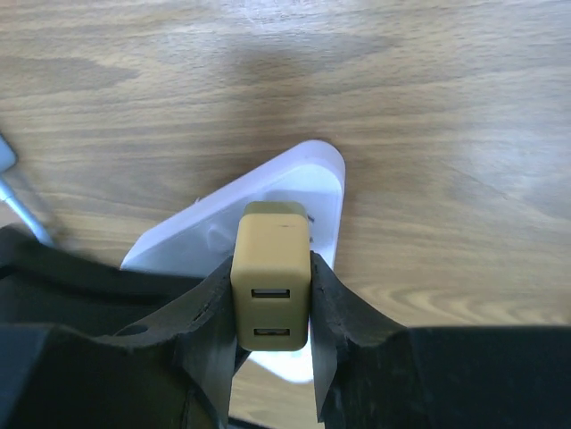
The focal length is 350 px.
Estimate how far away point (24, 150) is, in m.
0.25
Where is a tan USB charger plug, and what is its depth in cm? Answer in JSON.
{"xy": [272, 283], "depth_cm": 11.4}
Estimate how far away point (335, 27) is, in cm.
14.7
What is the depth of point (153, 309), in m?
0.13
